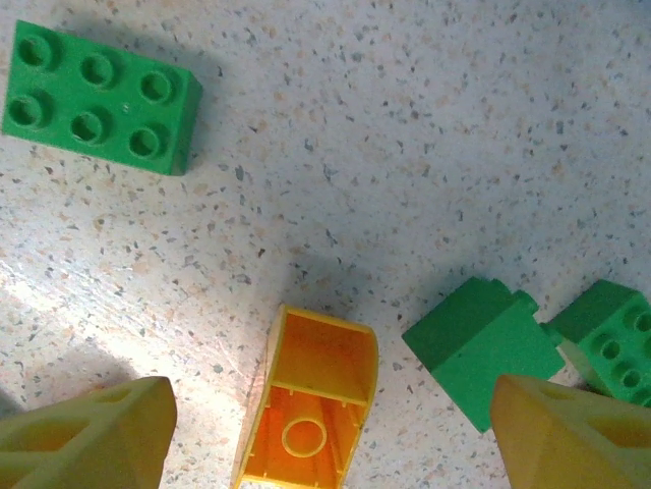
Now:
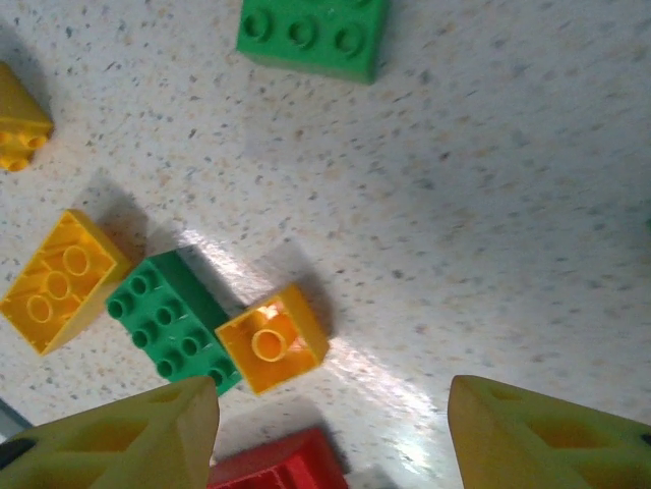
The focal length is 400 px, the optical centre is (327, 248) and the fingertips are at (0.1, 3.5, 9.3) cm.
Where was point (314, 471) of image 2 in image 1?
out of view
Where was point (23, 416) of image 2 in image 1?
out of view
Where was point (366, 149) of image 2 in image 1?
[179, 242]
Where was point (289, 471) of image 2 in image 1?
out of view
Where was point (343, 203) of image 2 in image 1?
[155, 298]
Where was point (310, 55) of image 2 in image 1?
[103, 151]
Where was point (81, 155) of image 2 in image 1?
out of view
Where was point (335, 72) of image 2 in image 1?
[136, 167]
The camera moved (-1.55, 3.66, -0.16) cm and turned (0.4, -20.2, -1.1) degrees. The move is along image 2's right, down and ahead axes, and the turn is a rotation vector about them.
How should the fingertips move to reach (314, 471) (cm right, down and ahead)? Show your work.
Match in image 1: out of view, so can't triangulate
Depth by eye ~ 16.4 cm
Right of the camera = (x - centre x) * depth / focal length = (314 - 327) * 16.4 / 400 = -0.5 cm
Down from the camera = (y - centre y) * depth / focal length = (471 - 248) * 16.4 / 400 = 9.1 cm
From the fingertips = (right, down, depth) - fingertips = (-0.5, 9.1, 16.4) - (0.1, 3.5, 9.3) = (-0.6, 5.6, 7.1) cm
Would closing now pinch that exact spot? no
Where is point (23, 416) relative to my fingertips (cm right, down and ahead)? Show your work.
Match in image 1: out of view, so can't triangulate
Depth by eye ~ 21.6 cm
Right of the camera ~ -16.6 cm
Down from the camera ~ 9.2 cm
From the fingertips = (right, down, depth) - fingertips = (-16.6, 9.2, 21.6) - (0.1, 3.5, 9.3) = (-16.7, 5.7, 12.3) cm
Would closing now pinch that exact spot? no
